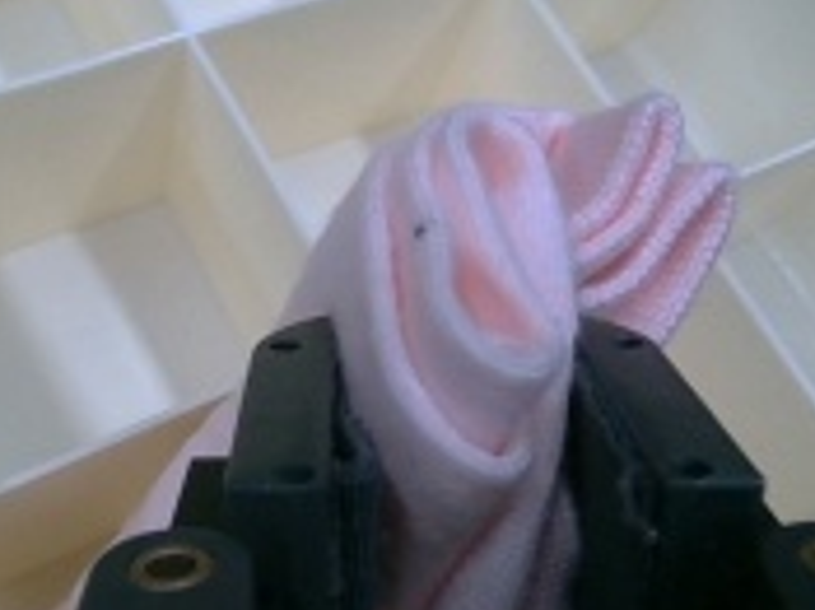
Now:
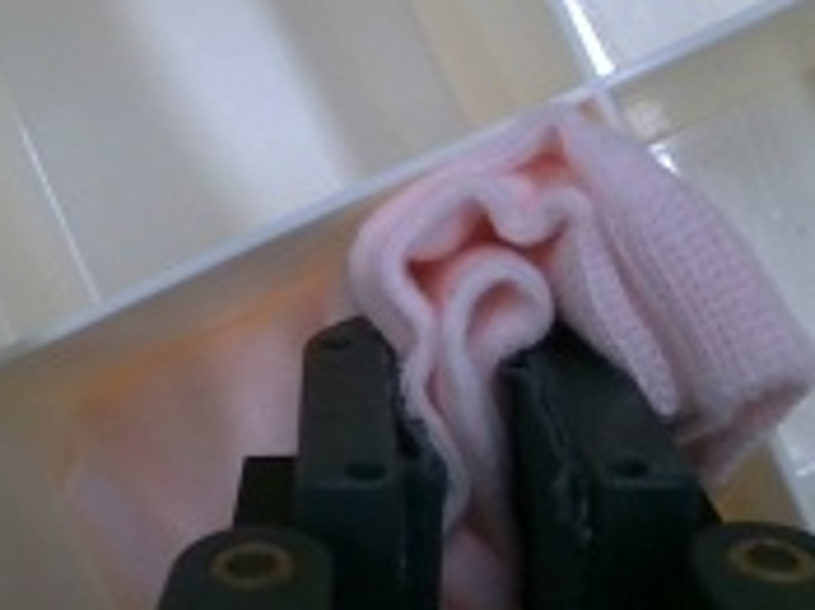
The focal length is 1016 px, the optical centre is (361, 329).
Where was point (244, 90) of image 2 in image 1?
[102, 361]
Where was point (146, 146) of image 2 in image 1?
[25, 401]
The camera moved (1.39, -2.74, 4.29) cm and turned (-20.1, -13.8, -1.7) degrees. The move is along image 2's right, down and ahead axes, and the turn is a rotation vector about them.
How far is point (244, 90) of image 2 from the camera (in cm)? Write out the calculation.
Same point in image 1: (102, 361)
Lens distortion: small
Corrected for the turn = (102, 361) rotated by (20.1, 13.8, 1.7) degrees = (352, -8)
Parallax in x = 352 - 244 = 108 px
Pixels from centre = 352 - 361 = -9 px
Depth = (focal length · move right - pixels from centre · move ahead) / parallax = (1016 · 1.39 - (-9) · 4.29) / 108 = (1412.24 - (-38.61)) / 108 = 1450.85 / 108 = 13.4 cm
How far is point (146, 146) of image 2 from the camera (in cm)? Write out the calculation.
Same point in image 1: (25, 401)
Lens distortion: small
Corrected for the turn = (25, 401) rotated by (20.1, 13.8, 1.7) degrees = (279, 34)
Parallax in x = 279 - 146 = 133 px
Pixels from centre = 279 - 361 = -82 px
Depth = (focal length · move right - pixels from centre · move ahead) / parallax = (1016 · 1.39 - (-82) · 4.29) / 133 = (1412.24 - (-351.78)) / 133 = 1764.02 / 133 = 13.3 cm
